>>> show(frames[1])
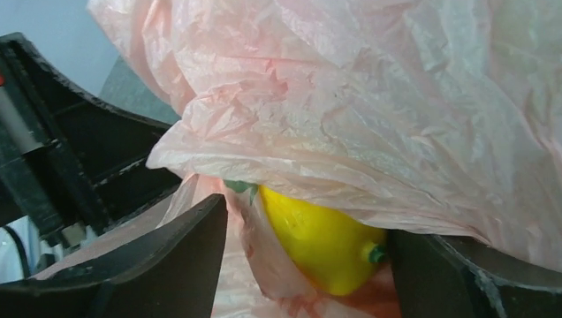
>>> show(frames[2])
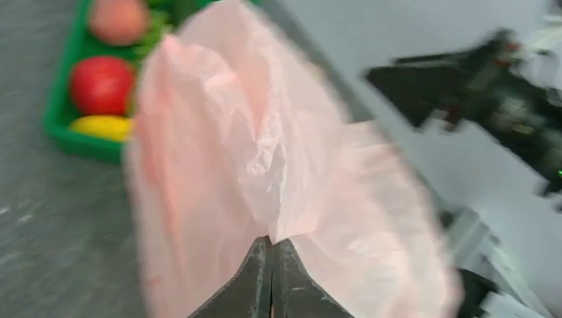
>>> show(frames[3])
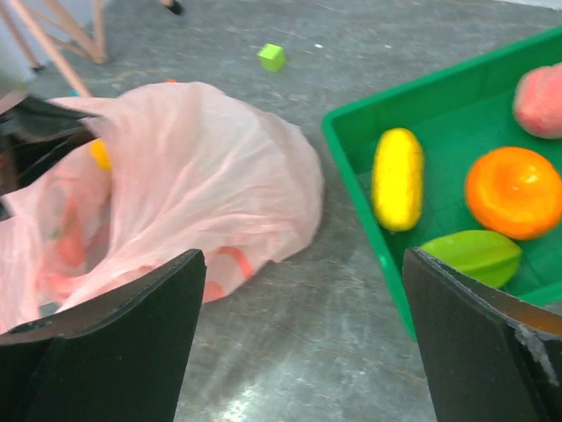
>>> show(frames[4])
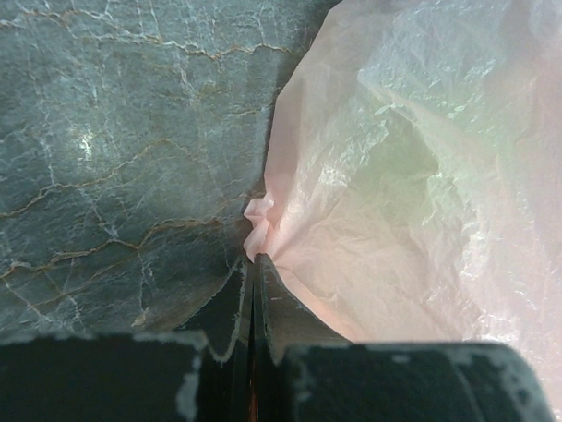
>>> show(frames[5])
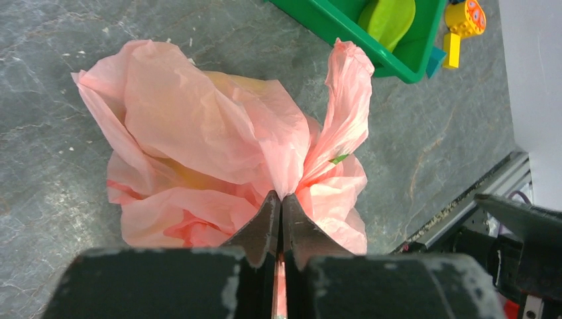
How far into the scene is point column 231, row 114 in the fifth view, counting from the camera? 16.8 cm
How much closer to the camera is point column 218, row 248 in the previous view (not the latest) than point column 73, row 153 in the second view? 40.0 cm
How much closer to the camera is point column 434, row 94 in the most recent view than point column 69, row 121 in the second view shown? 8.8 cm
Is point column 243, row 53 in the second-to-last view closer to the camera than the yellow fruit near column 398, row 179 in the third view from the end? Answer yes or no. Yes
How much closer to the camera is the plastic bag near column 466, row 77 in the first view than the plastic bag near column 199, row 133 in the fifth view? 7.3 cm
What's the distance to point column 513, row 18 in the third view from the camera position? 46.8 cm
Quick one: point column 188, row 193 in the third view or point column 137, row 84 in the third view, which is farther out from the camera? Point column 137, row 84 in the third view
